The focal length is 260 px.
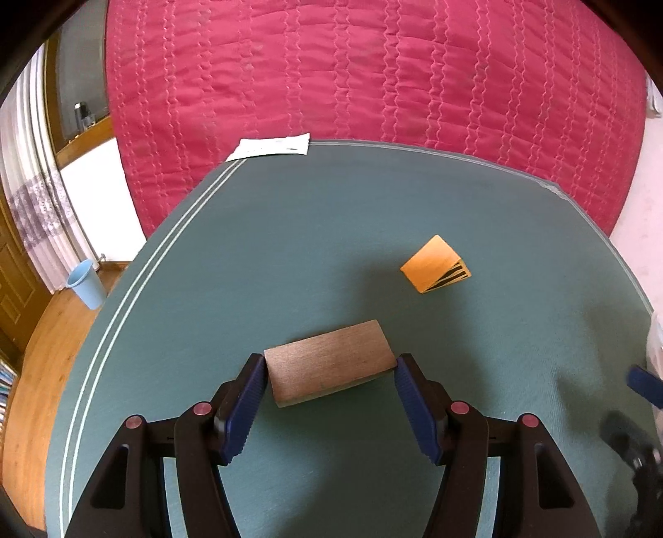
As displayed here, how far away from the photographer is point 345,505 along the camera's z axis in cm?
9.3

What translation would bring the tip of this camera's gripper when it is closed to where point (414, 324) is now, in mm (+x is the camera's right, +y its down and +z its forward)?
(56, -11, 37)

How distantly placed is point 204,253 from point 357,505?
0.230m

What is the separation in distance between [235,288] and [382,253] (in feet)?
0.412

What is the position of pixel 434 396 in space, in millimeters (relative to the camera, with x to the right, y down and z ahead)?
(37, 39, 83)

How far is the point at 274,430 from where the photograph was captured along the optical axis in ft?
0.393

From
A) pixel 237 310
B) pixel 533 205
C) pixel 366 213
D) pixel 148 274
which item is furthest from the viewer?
pixel 533 205

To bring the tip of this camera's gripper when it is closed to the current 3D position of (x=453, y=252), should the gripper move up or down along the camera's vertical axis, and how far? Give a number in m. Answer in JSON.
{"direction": "up", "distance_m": 0.063}

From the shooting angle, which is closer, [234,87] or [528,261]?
[528,261]

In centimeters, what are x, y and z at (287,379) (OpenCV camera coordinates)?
(-2.1, 4.0, 10.9)

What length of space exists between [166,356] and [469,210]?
1.151 feet

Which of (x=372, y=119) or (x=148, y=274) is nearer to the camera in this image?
(x=148, y=274)

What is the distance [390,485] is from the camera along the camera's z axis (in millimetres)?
99

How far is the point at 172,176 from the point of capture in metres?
0.532

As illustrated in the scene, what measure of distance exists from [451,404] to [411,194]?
0.906 feet

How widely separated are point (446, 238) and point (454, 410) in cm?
19.8

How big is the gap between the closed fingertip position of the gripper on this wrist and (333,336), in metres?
0.014

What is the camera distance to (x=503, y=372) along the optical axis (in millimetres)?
138

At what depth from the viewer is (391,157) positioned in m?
0.388

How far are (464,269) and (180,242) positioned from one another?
0.269m

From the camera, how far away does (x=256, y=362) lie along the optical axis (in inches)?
4.30

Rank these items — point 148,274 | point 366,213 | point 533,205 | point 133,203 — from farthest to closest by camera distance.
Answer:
point 133,203
point 533,205
point 366,213
point 148,274

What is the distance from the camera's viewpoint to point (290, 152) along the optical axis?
0.392 metres

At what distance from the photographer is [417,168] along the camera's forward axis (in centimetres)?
35.9

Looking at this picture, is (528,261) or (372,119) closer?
(528,261)

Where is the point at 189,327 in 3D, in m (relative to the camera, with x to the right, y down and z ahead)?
(-0.104, 0.026, 0.163)

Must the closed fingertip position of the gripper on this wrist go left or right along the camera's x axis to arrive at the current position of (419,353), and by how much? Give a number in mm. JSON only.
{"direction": "right", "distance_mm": 55}
